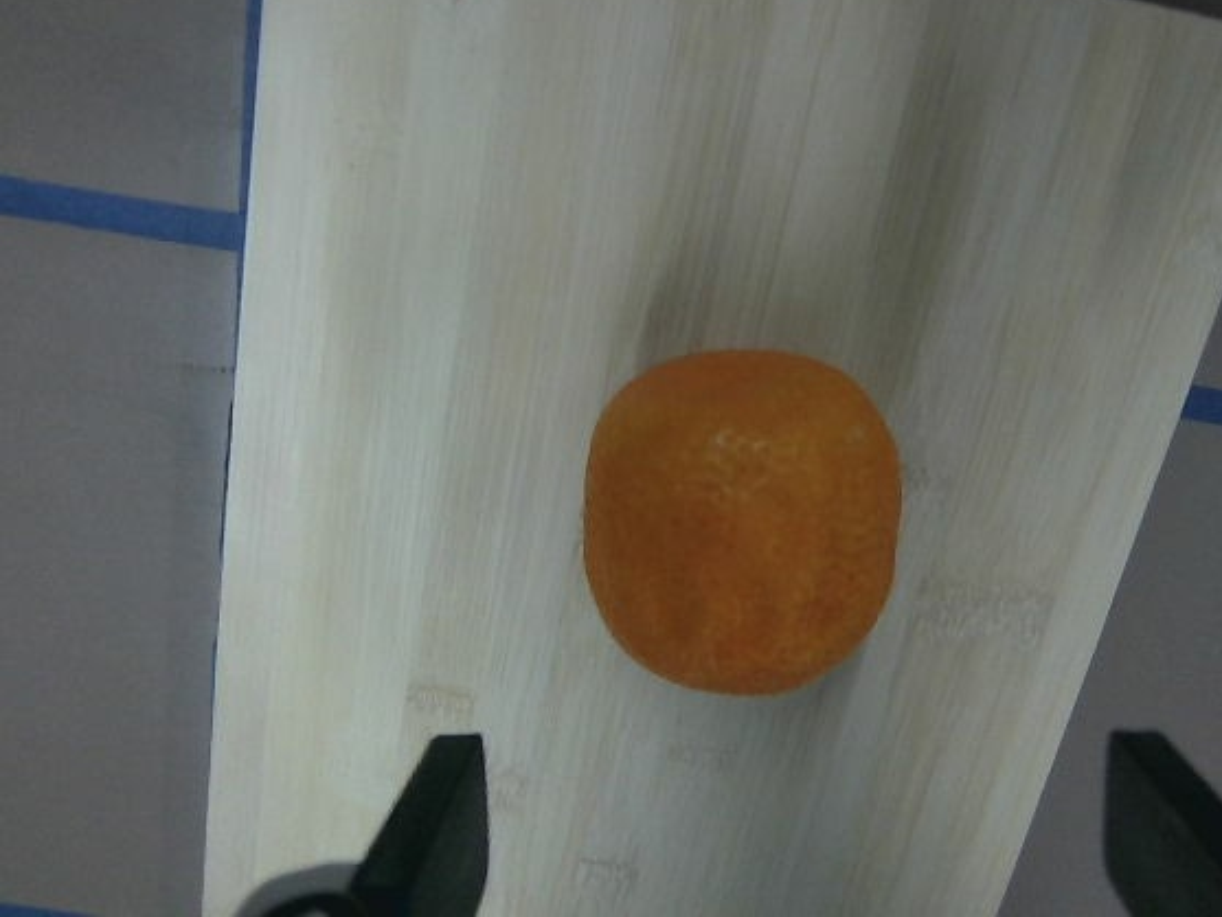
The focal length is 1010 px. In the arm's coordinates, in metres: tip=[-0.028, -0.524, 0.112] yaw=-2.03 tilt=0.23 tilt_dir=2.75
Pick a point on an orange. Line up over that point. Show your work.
Orange: pixel (742, 483)
Going straight down, the gripper lands at: (765, 610)
Gap right in the picture ≈ -0.004 m
Gap up in the picture ≈ 0.025 m
Picture right, in the arm's axes = (cos(yaw), sin(yaw)) = (cos(-2.03), sin(-2.03)) = (-0.443, -0.896)
Picture up, in the arm's axes = (-sin(yaw), cos(yaw)) = (0.896, -0.443)
Move = gap right × picture right + gap up × picture up = -0.004 × (-0.443, -0.896) + 0.025 × (0.896, -0.443) = (0.024, -0.007) m
Target = tip + move = (-0.028, -0.524) + (0.024, -0.007) = (-0.004, -0.531) m
Length of the move = √(0.024² + (-0.007)²) = 0.025 m
Already lined up (within 0.02 m)? 0.025 ≥ 0.02, so no
